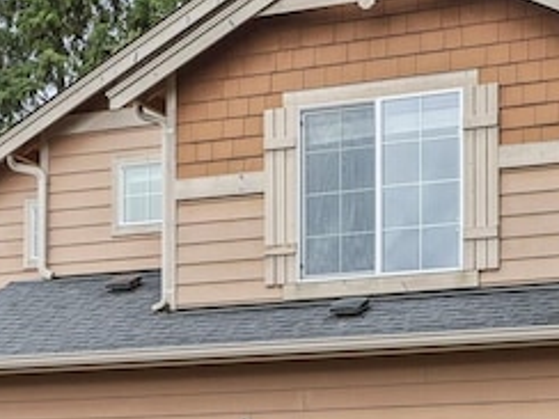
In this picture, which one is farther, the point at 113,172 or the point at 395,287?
the point at 113,172

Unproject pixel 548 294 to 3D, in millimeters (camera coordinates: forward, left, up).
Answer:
(10834, -1905, -597)

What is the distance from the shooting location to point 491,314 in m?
10.7

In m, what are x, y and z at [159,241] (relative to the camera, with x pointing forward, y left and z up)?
(13.83, 1.06, -0.29)

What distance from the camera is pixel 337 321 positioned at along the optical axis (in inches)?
443

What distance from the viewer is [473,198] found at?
11.3 meters

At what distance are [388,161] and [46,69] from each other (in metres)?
18.8

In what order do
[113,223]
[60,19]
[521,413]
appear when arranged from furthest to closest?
[60,19] → [113,223] → [521,413]

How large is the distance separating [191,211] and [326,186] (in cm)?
118

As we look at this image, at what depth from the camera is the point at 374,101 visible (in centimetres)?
1191

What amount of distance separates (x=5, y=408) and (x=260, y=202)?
265 cm

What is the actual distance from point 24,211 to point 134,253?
1.72m

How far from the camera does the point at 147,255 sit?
13.9 m

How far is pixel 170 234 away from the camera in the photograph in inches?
493

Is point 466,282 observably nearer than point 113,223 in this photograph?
Yes

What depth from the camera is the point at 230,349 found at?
1125 centimetres

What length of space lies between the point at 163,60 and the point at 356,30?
1.58 metres

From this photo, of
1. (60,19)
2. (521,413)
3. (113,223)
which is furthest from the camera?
(60,19)

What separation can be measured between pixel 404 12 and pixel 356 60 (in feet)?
1.74

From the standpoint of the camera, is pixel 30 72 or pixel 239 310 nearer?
pixel 239 310

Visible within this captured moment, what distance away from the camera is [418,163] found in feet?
38.4

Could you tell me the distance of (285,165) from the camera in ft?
39.8

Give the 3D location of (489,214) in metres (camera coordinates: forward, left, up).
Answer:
(11.28, -1.54, -0.03)
